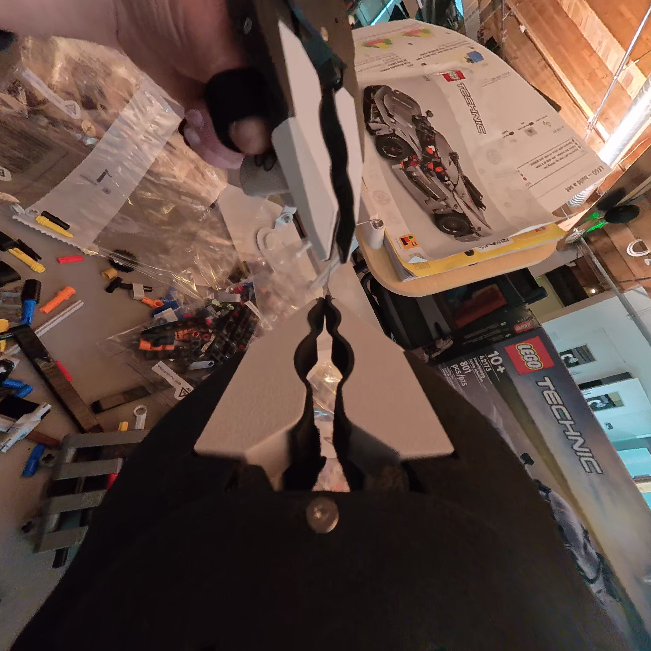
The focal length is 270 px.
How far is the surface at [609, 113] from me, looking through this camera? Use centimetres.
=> From where the picture was taken, the surface at [609, 113] is about 374.3 centimetres away.
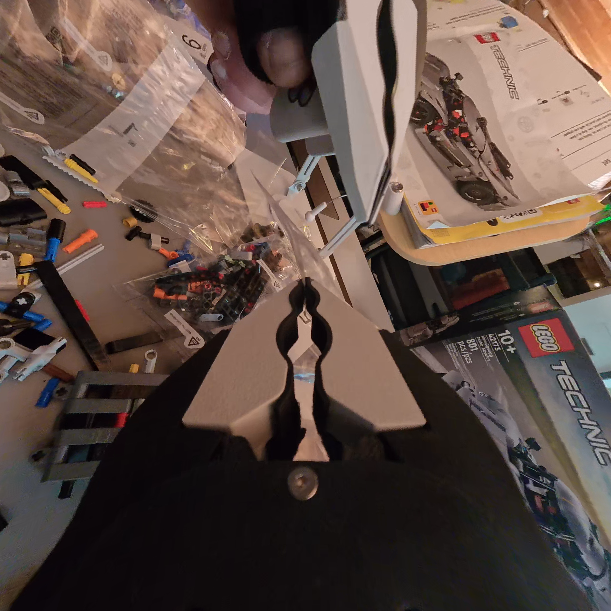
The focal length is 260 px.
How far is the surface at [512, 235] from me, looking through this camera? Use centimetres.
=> From where the picture was taken, the surface at [512, 235] is about 26.2 centimetres away.
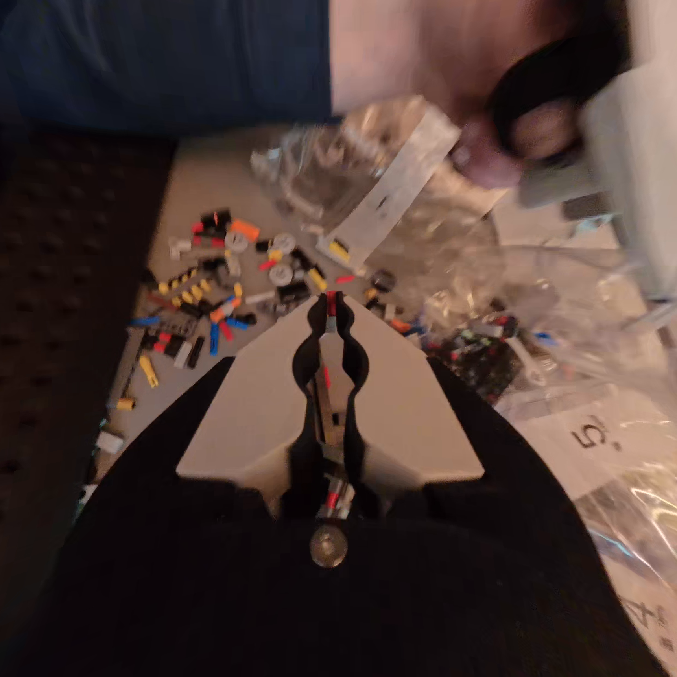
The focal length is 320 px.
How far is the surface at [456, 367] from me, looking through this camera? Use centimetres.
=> From where the picture was taken, the surface at [456, 367] is about 23.3 centimetres away.
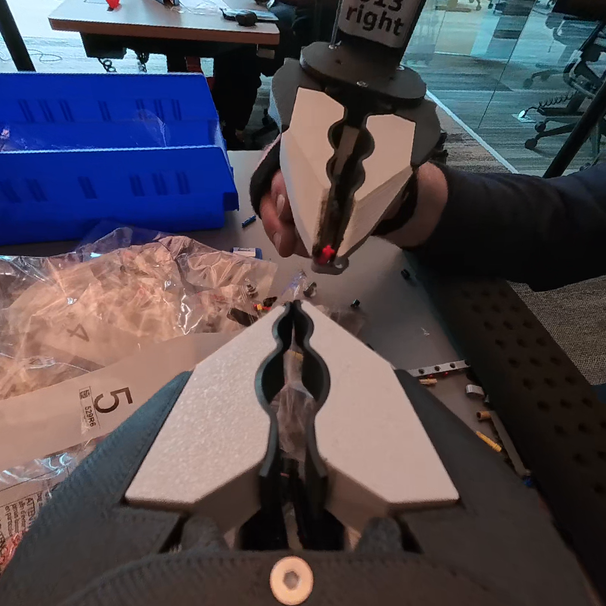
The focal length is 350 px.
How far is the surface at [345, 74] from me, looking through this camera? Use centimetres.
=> From where the picture was taken, the surface at [345, 74] is about 19.9 centimetres away.
